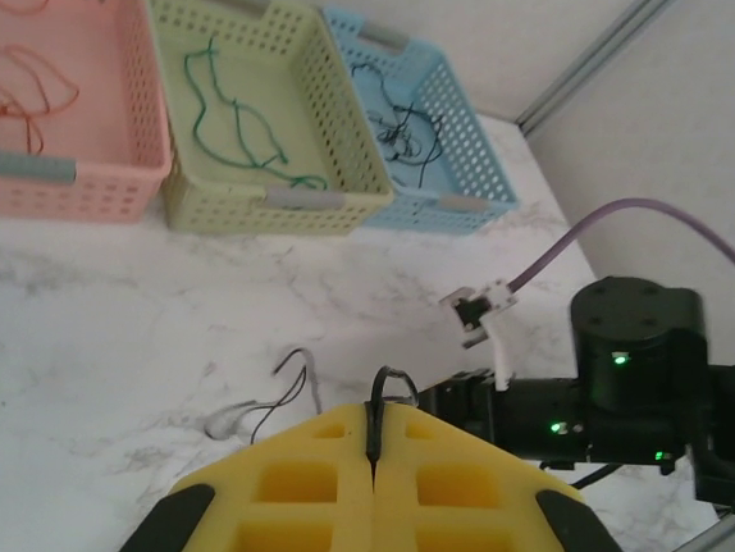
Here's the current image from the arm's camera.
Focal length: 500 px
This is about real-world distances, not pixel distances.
Q1. Based on this photo, what's the distance between point x=387, y=127 and point x=517, y=311?
A1. 307 millimetres

Q2. I need to know: is point x=387, y=127 over 400 millimetres from the camera? Return a boolean.
A2. True

Q3. Along the camera's depth axis, how much farther is point x=606, y=430 than point x=334, y=459?
A3. 229 millimetres

Q4. Give me the depth of point x=0, y=389.
A4. 324 millimetres

Q5. depth of point x=360, y=245
A5. 563 millimetres

Q6. Is point x=482, y=377 more than 160 millimetres from where the picture was taken? Return a boolean.
A6. True

